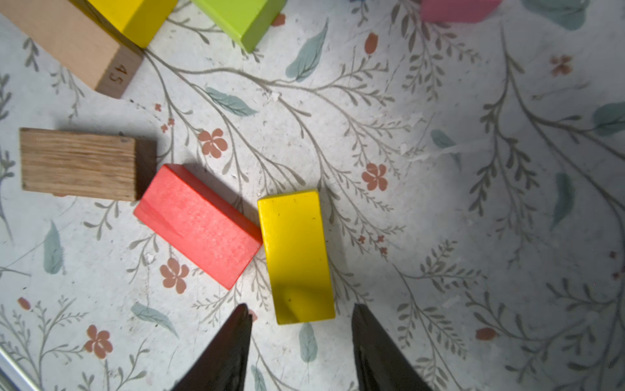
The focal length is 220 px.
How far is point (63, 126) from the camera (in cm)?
12.0
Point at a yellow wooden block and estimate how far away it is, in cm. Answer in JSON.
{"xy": [296, 254], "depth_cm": 10.6}
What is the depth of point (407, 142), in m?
0.113
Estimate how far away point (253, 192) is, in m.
0.119
